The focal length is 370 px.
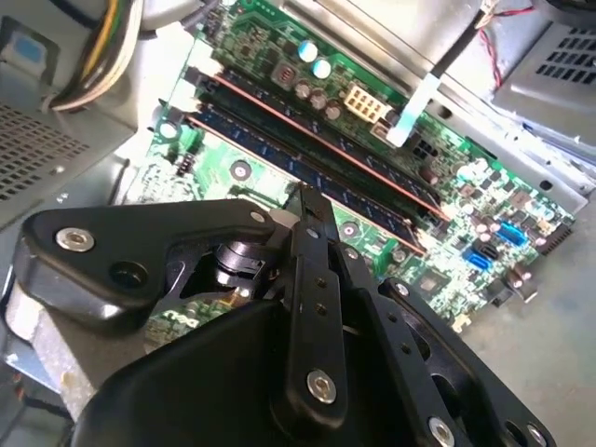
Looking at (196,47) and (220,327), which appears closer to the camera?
(220,327)

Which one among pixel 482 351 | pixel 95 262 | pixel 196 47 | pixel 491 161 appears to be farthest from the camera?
pixel 482 351

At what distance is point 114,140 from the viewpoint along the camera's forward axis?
0.605 feet

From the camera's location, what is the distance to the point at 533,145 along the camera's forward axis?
22.1 cm

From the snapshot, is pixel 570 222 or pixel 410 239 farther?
pixel 570 222

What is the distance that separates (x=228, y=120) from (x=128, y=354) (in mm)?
135

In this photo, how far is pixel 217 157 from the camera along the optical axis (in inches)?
8.07

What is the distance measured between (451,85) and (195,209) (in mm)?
170

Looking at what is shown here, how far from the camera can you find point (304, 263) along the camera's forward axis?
0.095 meters

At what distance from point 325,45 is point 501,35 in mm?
95

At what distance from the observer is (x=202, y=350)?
6.6 cm

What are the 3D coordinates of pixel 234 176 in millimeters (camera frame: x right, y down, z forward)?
(-36, -26, 210)

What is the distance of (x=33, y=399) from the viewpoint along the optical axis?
0.206 meters

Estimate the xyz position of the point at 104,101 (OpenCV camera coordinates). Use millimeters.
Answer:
(-104, -65, 198)

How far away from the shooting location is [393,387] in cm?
7.1

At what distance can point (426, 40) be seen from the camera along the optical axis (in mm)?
193

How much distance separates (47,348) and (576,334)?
247 mm

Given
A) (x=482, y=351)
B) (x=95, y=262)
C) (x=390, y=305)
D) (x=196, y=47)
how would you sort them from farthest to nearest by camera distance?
(x=482, y=351) → (x=196, y=47) → (x=390, y=305) → (x=95, y=262)

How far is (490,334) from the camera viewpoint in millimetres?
250

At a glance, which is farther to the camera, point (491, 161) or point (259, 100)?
point (491, 161)

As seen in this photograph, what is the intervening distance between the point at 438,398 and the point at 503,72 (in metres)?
0.193

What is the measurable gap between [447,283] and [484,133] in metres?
0.101

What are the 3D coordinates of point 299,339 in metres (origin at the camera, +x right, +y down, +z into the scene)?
(0.000, 0.022, 0.070)
